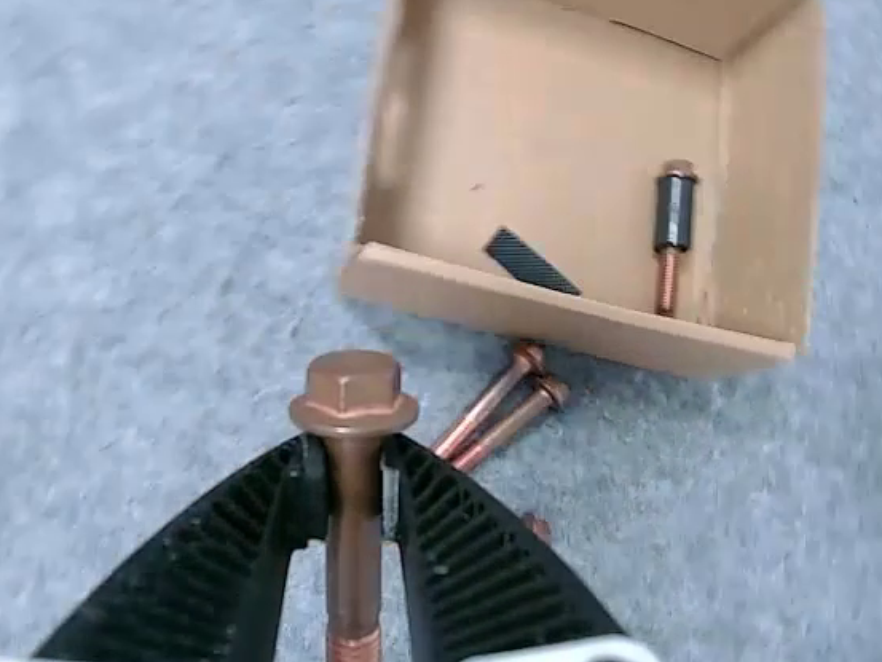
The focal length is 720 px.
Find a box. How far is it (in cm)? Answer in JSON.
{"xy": [552, 321], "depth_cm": 29.4}
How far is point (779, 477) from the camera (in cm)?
34.3
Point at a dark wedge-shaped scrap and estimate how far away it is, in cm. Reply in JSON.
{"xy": [528, 260], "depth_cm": 33.4}
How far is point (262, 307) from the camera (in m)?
0.311
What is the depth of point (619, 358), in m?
0.323
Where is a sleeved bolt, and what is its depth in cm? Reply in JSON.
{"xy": [675, 232], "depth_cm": 33.9}
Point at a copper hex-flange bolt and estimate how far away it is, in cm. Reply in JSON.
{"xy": [351, 394], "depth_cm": 12.8}
